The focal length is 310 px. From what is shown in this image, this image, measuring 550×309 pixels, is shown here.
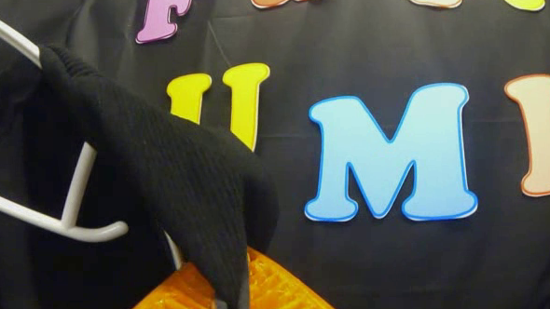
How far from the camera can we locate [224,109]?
707 millimetres

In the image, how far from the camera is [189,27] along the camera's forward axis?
2.583 feet

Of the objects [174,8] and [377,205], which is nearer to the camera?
[377,205]

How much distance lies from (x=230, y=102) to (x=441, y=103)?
1.590 feet

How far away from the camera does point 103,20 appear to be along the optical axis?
2.961ft

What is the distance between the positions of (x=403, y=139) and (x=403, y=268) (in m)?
0.30

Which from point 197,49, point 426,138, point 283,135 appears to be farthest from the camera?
point 197,49

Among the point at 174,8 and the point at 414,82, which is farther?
the point at 174,8

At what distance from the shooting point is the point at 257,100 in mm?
681

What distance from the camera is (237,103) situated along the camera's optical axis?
69.6cm

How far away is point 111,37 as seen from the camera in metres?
0.88

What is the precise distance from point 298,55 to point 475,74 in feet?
1.39

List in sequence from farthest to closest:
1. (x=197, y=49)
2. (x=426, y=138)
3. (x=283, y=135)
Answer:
(x=197, y=49), (x=283, y=135), (x=426, y=138)

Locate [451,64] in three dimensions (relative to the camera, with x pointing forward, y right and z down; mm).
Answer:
(555, 402, -209)

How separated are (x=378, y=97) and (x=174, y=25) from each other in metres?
0.65

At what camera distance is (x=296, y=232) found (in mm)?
606

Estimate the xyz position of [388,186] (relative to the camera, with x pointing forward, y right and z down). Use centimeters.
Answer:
(56.2, 22.5, 7.6)

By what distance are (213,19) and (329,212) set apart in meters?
0.67

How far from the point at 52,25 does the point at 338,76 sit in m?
1.09

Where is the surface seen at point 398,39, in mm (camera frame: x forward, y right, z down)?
(605, 297, -290)

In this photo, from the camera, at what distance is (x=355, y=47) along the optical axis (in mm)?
634

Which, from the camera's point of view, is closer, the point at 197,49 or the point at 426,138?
the point at 426,138

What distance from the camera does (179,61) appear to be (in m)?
0.78
